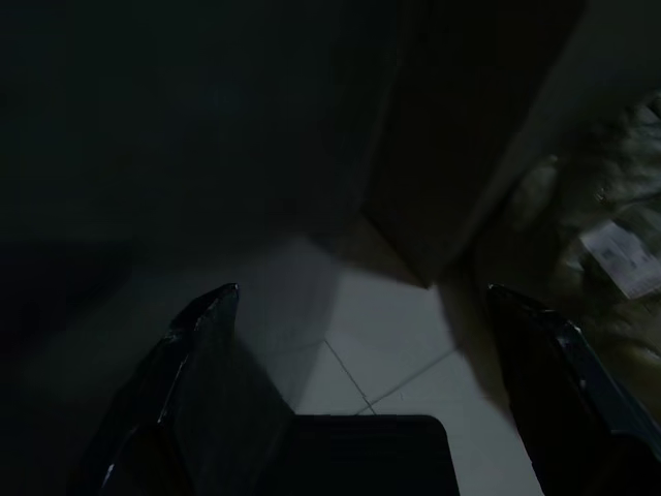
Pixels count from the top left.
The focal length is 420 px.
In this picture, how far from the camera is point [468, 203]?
about 0.834m
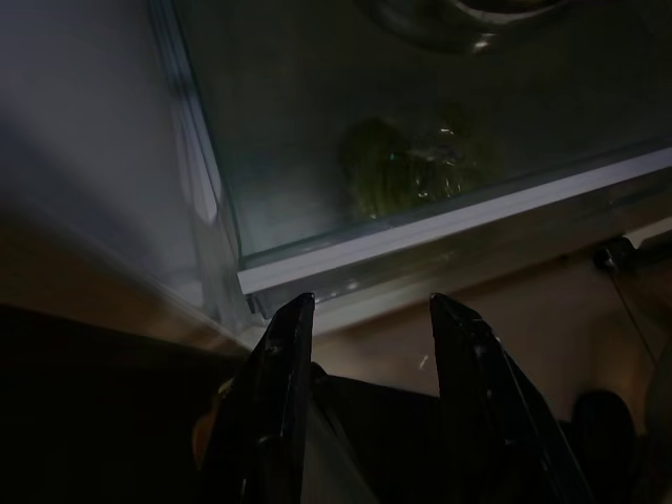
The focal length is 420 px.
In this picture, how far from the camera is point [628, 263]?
about 0.604m
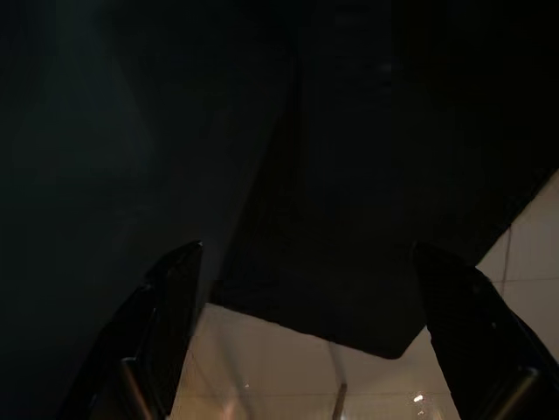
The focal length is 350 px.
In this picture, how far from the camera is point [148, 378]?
about 0.071m
